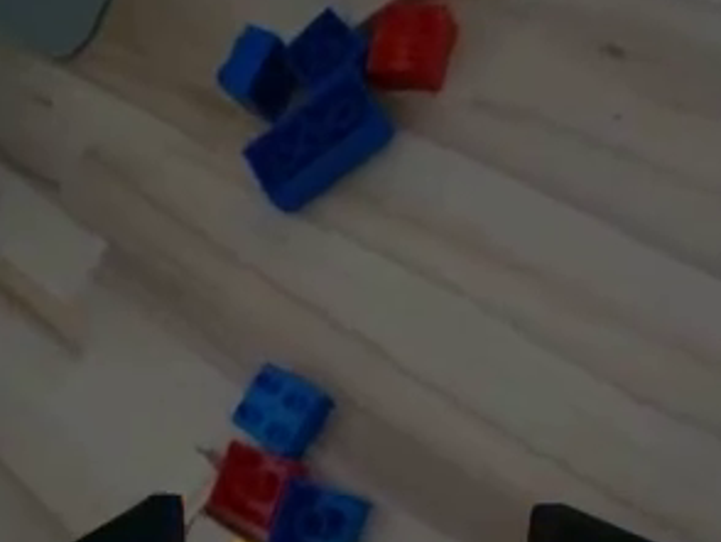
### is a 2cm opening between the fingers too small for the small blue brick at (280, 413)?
yes

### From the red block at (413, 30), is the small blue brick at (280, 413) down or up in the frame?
down

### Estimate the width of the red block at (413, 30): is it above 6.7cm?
no

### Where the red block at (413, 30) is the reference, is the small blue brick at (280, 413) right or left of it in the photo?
left

